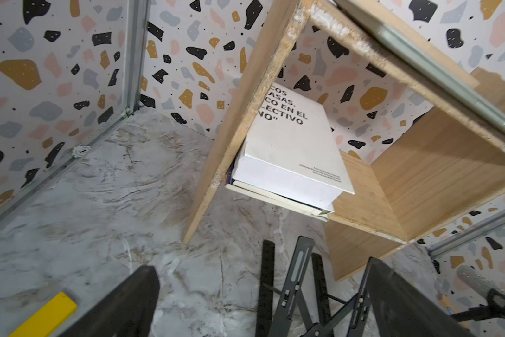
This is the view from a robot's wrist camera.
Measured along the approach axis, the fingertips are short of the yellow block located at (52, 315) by 0.10m.
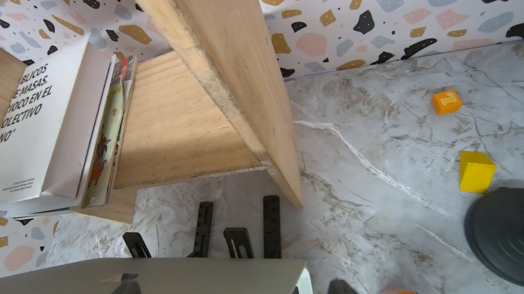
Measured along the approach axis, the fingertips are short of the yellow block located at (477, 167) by 0.23m.
